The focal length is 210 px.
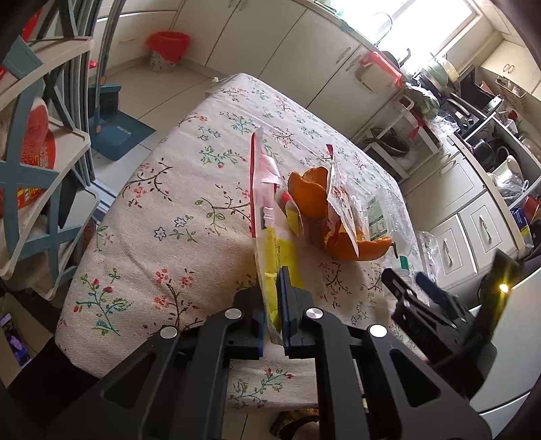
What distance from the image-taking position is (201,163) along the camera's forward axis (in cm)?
18.9

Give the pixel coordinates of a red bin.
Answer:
[167, 51]

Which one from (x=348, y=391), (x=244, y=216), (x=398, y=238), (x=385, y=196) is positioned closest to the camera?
(x=348, y=391)

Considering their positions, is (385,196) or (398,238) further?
(385,196)

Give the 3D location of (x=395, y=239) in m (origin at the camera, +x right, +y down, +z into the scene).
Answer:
(0.158, 0.025, 0.227)

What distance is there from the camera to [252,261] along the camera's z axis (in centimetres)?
16.6

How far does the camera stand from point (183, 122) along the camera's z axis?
20.4 cm

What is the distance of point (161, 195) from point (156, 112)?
0.874m

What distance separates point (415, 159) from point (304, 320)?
1398mm

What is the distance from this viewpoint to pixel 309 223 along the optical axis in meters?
0.226

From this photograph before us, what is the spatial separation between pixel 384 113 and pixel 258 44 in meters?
0.877

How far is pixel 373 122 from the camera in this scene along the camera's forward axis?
43.42 inches

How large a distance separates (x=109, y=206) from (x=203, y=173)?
513 mm

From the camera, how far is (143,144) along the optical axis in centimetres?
64.9

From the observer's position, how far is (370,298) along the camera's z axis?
0.719 feet

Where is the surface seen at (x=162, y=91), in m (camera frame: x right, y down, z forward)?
(-0.563, -0.682, 0.844)

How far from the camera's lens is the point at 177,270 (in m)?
0.130

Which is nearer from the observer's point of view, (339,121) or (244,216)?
(244,216)
